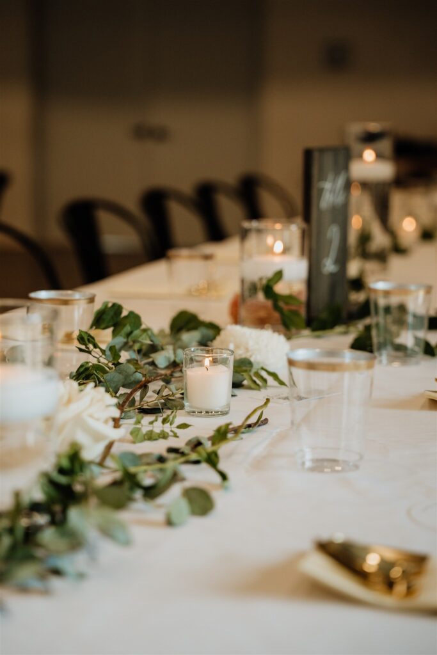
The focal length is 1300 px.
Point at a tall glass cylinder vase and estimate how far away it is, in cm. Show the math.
Pixel: (370, 197)
Edge pixels: (368, 281), (371, 123)
Apparent size = √((371 − 368)² + (281 − 123)²) = 158 px
Physical size ≈ 24.2 cm
Distance from the camera = focal length × physical size / apparent size = 1300 × 24.2 / 158 = 199.1 cm
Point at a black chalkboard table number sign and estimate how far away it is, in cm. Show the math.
Pixel: (327, 228)
Edge pixels: (325, 148), (327, 308)
Apparent size = √((327 − 325)² + (308 − 148)²) = 160 px
Physical size ≈ 18.6 cm
Distance from the camera = focal length × physical size / apparent size = 1300 × 18.6 / 160 = 151.1 cm
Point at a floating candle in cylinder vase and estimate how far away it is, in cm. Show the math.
Pixel: (267, 262)
Edge pixels: (262, 326), (281, 220)
Apparent size = √((281 − 262)² + (326 − 220)²) = 108 px
Physical size ≈ 11.8 cm
Distance from the camera = focal length × physical size / apparent size = 1300 × 11.8 / 108 = 142.0 cm
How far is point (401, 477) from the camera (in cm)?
98.2
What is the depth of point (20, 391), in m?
0.892
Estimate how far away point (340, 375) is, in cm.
97.5
